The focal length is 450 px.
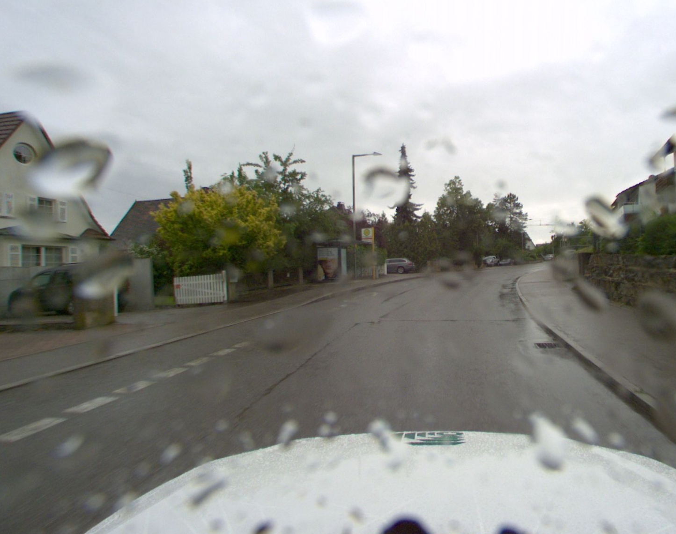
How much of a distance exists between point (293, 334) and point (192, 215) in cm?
940

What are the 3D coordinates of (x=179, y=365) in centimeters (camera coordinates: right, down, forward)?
(-221, 140, 716)

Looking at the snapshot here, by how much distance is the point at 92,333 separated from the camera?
10.2 meters

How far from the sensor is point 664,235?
32.9 feet

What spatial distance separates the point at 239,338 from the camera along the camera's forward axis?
372 inches

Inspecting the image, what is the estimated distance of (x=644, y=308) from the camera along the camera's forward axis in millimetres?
9783

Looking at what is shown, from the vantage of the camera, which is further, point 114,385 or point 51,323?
point 51,323

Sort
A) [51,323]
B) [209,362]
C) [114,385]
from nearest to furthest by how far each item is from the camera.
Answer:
[114,385] < [209,362] < [51,323]

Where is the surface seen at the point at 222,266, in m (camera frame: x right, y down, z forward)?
(-4.48, -0.05, 19.78)

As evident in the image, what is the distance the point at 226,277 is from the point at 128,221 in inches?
1307

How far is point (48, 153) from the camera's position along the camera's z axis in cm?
2928

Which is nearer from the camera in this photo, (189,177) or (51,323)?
(51,323)

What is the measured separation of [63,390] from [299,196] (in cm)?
1787

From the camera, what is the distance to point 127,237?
4491 cm

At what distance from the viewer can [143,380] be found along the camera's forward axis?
6284 millimetres

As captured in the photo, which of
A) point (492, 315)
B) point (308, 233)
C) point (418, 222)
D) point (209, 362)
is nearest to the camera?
point (209, 362)

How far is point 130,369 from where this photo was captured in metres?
7.01

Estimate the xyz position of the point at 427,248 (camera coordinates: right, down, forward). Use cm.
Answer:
(962, -195, 4638)

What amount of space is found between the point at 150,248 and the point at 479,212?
34.8 m

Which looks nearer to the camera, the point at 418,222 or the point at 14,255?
the point at 14,255

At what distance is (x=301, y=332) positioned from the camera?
9878mm

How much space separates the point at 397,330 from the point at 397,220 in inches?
1580

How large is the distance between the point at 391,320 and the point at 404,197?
1764 inches
